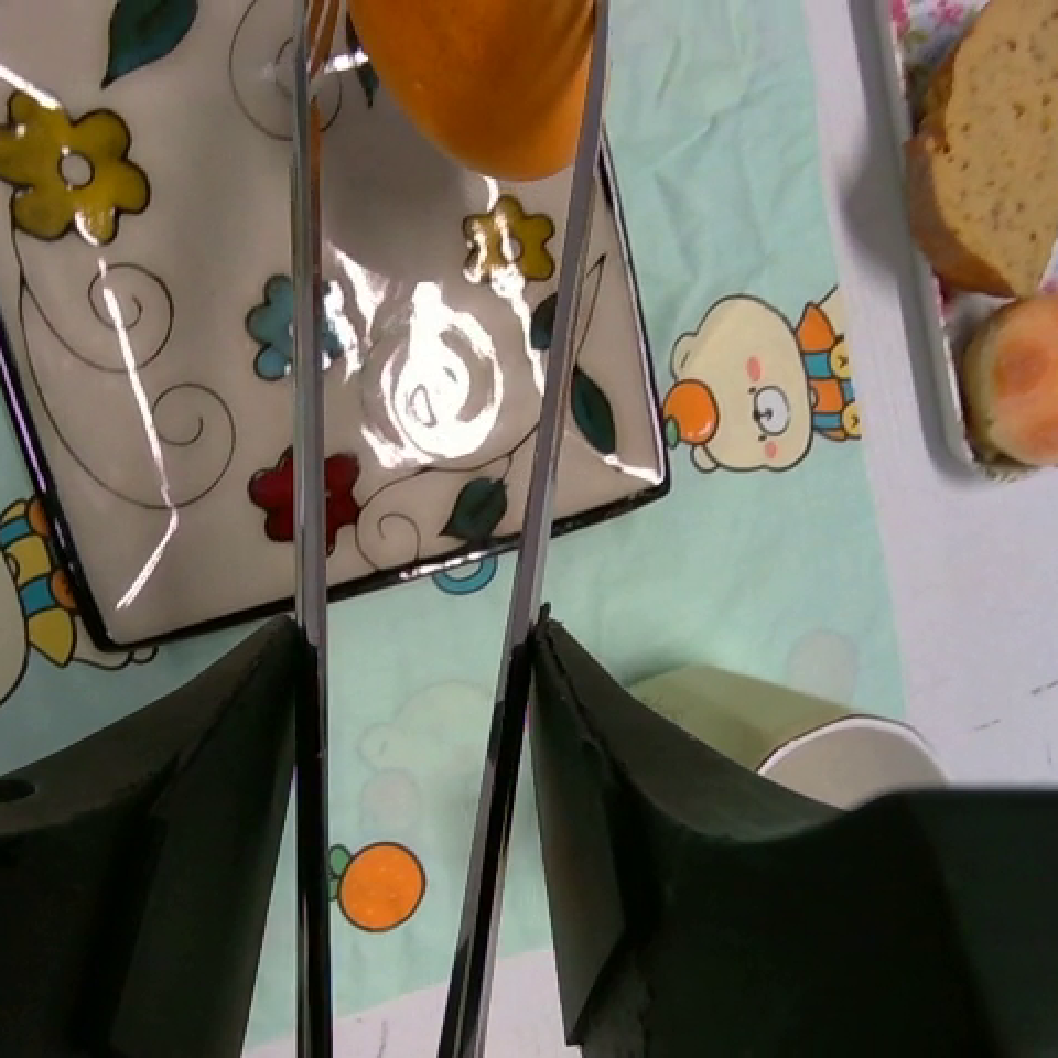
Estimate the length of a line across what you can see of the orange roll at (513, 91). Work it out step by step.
True size ~ 4.7 cm
Edges: (389, 91), (585, 91)
Size in pixels = 585 - 389 = 196 px
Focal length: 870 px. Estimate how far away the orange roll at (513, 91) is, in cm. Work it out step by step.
Depth = focal length * true size / size in pixels = 870 * 4.7 / 196 = 20.9 cm
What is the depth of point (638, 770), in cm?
8.3
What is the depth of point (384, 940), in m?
0.33
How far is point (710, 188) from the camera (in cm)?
33.2
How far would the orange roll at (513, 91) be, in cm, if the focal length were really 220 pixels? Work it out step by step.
Depth = focal length * true size / size in pixels = 220 * 4.7 / 196 = 5.3 cm
